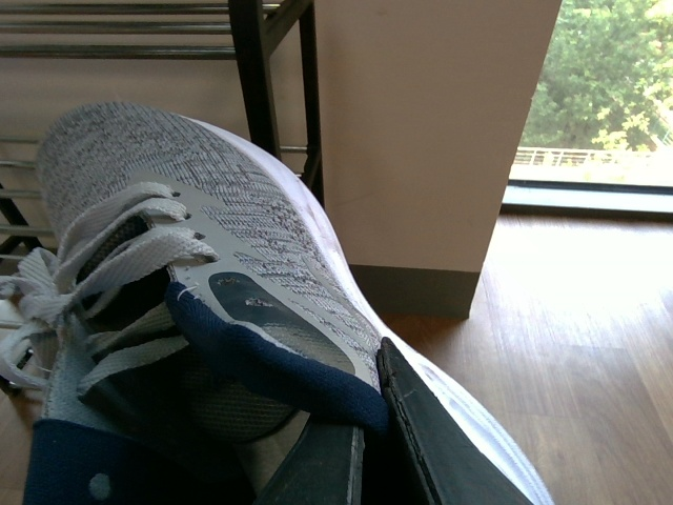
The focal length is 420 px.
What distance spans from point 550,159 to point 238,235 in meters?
1.146

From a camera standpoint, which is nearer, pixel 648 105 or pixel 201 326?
pixel 201 326

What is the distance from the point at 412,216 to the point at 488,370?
29.3cm

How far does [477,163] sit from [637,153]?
776 mm

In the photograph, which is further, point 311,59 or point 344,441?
point 311,59

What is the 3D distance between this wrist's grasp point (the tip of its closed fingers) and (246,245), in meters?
0.044

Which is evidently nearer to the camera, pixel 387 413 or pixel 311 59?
pixel 387 413

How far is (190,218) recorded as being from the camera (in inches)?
4.76

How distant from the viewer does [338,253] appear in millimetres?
149

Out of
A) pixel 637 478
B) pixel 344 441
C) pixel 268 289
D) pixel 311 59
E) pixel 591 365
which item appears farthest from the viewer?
pixel 591 365

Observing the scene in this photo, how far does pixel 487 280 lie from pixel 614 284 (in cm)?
25.9

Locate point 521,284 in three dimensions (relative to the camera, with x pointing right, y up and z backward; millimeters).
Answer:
(368, -54, -833)

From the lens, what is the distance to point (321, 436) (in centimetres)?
6.5

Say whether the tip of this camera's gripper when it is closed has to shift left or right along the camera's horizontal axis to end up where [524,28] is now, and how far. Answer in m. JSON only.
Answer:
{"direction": "right", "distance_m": 0.181}

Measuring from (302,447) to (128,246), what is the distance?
0.256 ft

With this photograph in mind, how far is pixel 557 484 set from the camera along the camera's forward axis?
0.556 meters

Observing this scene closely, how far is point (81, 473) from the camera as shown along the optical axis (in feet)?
0.314

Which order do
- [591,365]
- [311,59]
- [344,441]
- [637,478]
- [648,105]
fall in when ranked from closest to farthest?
[344,441], [311,59], [637,478], [591,365], [648,105]

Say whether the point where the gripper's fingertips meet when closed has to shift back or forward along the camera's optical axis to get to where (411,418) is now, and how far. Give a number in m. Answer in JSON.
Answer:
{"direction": "back", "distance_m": 0.031}

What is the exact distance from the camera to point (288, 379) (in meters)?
0.066

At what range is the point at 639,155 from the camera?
3.401 feet

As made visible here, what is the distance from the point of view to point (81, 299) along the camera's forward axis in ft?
0.372

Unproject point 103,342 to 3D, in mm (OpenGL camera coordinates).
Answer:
(-63, -23, -112)

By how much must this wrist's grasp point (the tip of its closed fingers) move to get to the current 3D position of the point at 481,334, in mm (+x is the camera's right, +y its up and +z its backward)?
(248, -113, -638)

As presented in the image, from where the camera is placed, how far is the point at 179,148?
0.154m

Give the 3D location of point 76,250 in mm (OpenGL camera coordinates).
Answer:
(-81, 2, -129)
